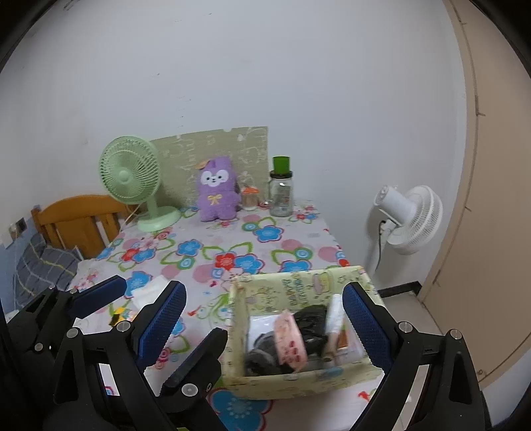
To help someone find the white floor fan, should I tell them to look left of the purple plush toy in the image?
No.
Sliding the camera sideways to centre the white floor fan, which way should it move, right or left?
Right.
